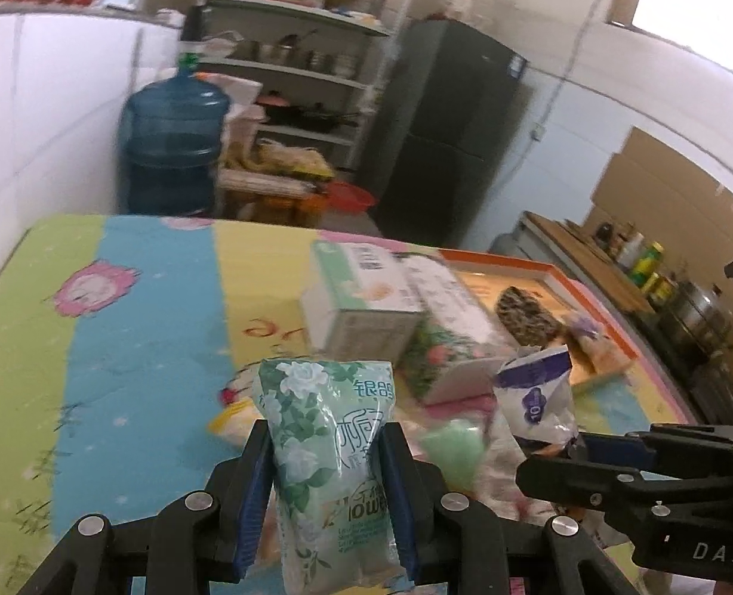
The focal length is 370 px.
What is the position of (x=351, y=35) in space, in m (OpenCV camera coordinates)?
(-0.043, -1.593, 1.816)

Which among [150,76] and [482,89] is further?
[482,89]

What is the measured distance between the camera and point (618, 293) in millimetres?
1051

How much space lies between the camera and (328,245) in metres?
0.298

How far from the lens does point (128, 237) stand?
1.074 ft

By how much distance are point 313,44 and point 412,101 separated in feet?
2.282

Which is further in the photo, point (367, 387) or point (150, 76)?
point (150, 76)

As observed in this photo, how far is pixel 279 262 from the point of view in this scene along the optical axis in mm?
373

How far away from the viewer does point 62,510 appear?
12.4 cm

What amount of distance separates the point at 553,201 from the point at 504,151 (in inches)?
20.97

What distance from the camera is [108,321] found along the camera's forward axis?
0.239 meters

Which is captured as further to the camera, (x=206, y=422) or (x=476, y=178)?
(x=476, y=178)

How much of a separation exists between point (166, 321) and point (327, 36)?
86.19 inches

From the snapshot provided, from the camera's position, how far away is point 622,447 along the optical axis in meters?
0.134

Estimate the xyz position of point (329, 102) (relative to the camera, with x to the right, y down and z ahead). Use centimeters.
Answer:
(-20.0, -120.1, 203.0)

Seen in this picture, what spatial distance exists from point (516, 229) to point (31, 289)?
1.859 metres

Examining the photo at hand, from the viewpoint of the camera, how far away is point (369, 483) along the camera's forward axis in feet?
0.326

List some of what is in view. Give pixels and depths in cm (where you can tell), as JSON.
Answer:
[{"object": "green floral tissue pack", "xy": [332, 465], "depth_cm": 9.6}, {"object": "striped cartoon mat", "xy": [141, 358], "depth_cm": 22.6}, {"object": "blue water jug", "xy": [171, 149]}, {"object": "packet", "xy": [538, 402], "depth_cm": 15.1}, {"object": "dark fridge", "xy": [449, 131], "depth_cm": 190.0}]
